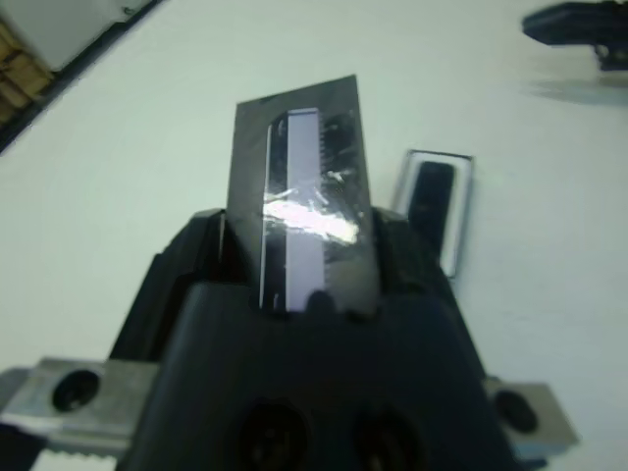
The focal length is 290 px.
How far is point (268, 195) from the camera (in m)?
0.103
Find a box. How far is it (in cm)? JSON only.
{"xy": [299, 218], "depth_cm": 9.7}
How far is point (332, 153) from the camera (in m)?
0.103
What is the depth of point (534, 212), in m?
0.221
